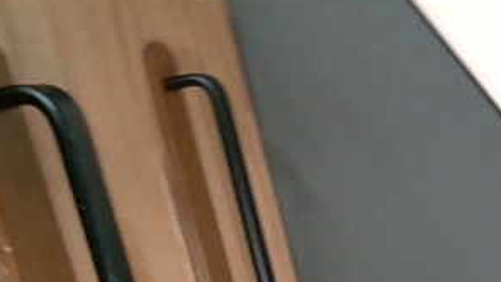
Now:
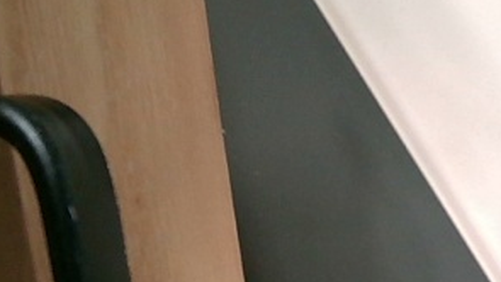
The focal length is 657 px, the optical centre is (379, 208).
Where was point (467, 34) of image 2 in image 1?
out of view
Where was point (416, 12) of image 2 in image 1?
out of view
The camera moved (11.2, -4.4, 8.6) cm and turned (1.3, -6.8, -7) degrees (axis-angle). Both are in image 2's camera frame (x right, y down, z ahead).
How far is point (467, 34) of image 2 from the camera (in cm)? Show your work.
In image 1: out of view, so can't triangulate
Depth ≈ 35.4 cm
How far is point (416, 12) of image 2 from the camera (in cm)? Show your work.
In image 1: out of view, so can't triangulate
Depth ≈ 36.0 cm
